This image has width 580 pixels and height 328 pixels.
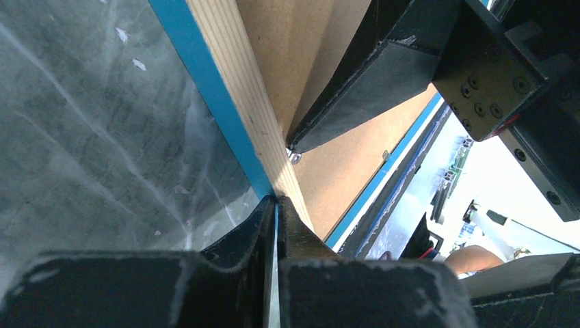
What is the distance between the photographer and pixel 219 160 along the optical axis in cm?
13.1

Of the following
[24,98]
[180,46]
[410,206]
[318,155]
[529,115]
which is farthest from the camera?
[410,206]

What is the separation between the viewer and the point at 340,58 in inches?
6.30

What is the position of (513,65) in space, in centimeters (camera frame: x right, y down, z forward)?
(7.5, -3.4, 9.8)

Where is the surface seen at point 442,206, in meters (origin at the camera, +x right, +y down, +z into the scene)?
(0.552, 0.144, 1.055)

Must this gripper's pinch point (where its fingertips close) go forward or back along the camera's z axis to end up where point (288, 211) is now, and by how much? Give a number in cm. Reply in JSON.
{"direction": "back", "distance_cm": 3.3}

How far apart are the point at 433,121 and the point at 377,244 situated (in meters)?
0.206

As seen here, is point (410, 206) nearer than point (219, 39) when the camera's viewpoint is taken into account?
No

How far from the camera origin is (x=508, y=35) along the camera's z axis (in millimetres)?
97

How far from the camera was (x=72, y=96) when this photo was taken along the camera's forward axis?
0.079 meters

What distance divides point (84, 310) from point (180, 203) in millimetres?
97

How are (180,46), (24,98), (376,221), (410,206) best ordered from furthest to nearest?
(410,206), (376,221), (180,46), (24,98)

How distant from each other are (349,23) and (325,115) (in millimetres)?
59

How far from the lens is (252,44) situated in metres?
0.111

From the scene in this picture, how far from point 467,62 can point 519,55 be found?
2.3cm

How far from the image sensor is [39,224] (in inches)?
3.36

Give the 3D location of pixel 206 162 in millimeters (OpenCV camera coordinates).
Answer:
(-35, -2, 125)

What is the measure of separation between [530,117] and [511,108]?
0.73 inches

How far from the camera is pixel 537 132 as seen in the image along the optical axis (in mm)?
117

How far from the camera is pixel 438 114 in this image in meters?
0.417

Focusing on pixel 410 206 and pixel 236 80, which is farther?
pixel 410 206

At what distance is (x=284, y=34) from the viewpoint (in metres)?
0.120

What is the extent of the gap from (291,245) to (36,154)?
73 millimetres

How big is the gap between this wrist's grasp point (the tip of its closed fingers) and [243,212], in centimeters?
2.4

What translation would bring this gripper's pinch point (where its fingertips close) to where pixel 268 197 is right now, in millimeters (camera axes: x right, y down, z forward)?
(-4, -3, -13)

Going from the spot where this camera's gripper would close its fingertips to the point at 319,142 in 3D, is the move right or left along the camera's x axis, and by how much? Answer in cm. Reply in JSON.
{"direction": "right", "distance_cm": 2.2}

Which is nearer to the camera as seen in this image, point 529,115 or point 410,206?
point 529,115
